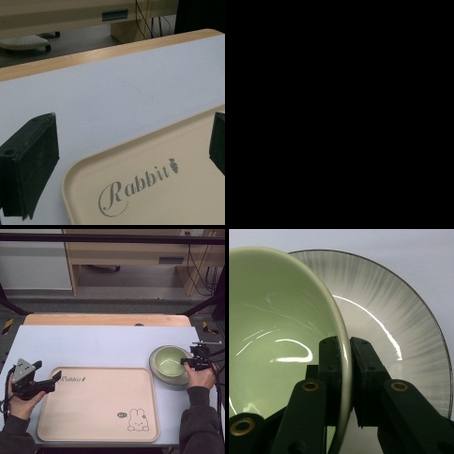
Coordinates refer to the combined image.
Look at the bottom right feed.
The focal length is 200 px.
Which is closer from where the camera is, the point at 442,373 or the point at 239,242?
the point at 442,373

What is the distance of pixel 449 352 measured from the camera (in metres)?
0.146

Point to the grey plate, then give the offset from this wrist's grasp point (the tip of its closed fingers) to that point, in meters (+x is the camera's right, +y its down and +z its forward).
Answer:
[409, 331], offset (0.045, -0.013, 0.028)

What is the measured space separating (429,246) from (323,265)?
94 mm

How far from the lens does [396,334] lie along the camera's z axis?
14.6 cm

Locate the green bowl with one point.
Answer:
[236, 345]

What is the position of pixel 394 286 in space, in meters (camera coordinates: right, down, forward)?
(0.036, -0.038, 0.142)

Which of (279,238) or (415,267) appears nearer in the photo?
(415,267)

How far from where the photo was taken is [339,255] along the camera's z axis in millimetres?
147

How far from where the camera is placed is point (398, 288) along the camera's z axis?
0.462 ft

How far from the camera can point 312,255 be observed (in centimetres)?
14.8

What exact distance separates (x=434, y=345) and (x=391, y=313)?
1.39 inches

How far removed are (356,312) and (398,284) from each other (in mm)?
36

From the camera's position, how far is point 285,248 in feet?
0.639

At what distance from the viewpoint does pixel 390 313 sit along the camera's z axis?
0.483ft

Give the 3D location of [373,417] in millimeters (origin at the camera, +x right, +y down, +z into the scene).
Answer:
(11, 28, 74)

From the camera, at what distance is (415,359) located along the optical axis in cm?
13.8

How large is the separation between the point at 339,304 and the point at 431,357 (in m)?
0.076
